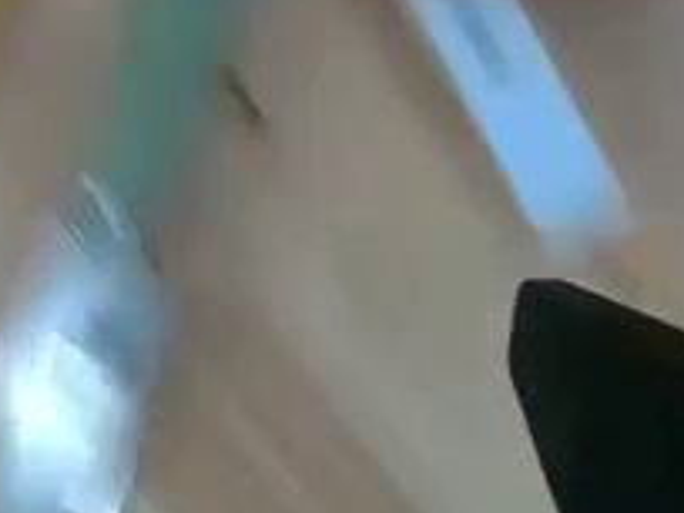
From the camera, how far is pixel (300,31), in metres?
0.166
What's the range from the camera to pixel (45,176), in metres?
0.173
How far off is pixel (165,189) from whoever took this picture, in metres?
0.174
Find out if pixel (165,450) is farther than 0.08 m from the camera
Yes.
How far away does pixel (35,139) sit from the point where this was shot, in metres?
0.171
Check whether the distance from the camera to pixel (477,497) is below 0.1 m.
No.
